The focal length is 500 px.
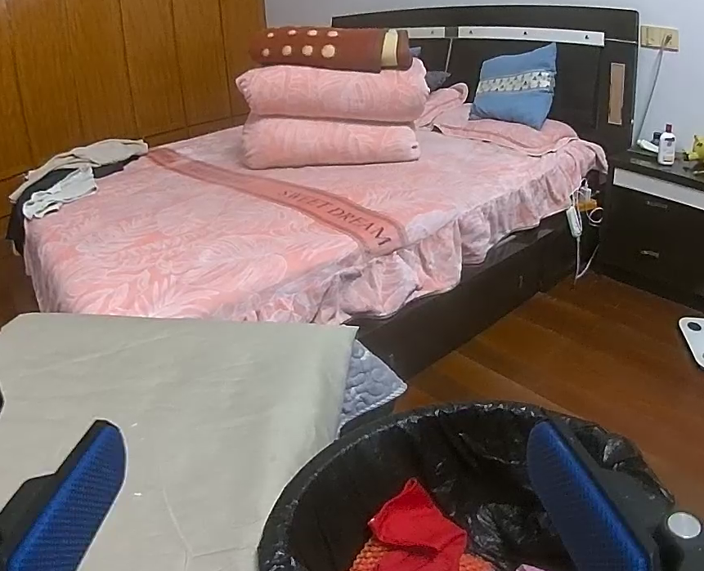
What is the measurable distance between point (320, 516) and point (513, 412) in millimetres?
215

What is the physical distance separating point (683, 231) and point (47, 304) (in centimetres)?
203.0

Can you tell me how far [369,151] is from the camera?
1579 mm

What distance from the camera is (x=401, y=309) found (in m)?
1.201

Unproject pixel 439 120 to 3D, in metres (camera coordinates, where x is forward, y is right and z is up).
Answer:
(2.141, 0.396, 0.735)

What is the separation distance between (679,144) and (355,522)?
78.33 inches

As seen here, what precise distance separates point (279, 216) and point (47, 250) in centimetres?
65.1

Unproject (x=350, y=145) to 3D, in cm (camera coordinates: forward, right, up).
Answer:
(157.3, -0.3, 44.8)

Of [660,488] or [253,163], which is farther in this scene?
[253,163]

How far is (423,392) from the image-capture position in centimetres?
130.1

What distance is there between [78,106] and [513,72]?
2.674 m

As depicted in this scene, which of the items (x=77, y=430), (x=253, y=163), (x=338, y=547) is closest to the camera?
(x=338, y=547)

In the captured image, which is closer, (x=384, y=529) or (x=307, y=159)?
(x=384, y=529)

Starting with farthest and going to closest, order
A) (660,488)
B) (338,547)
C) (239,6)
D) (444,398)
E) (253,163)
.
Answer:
(239,6) > (253,163) > (444,398) > (338,547) > (660,488)

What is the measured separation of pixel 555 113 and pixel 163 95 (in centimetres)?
262.3

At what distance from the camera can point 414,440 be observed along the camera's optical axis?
19.33 inches

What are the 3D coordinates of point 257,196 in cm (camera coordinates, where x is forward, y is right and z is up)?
(139.3, -26.8, 25.3)

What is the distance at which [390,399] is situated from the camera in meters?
0.742

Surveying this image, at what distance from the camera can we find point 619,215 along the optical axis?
1.663 m

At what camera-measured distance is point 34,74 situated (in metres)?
2.543

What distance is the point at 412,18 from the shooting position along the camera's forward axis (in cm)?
246.4

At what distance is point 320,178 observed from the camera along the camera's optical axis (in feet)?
4.923

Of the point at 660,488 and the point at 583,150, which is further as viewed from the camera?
the point at 583,150
